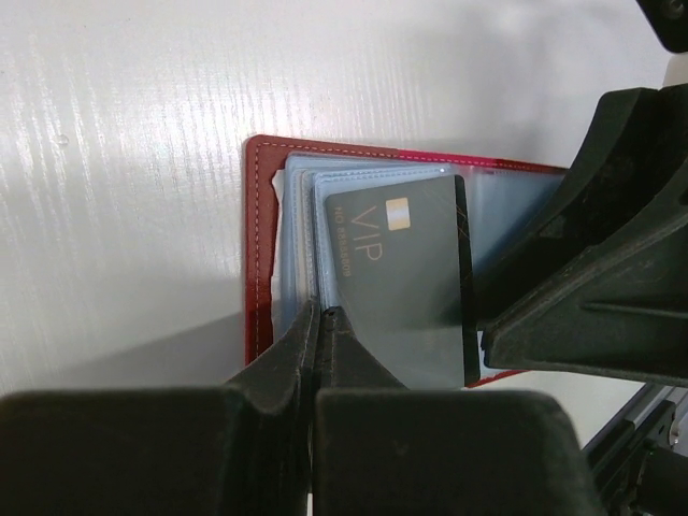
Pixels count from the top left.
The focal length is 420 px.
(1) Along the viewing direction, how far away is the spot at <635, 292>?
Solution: 137 mm
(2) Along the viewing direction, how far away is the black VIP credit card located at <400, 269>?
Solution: 151 mm
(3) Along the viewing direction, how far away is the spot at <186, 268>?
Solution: 133 mm
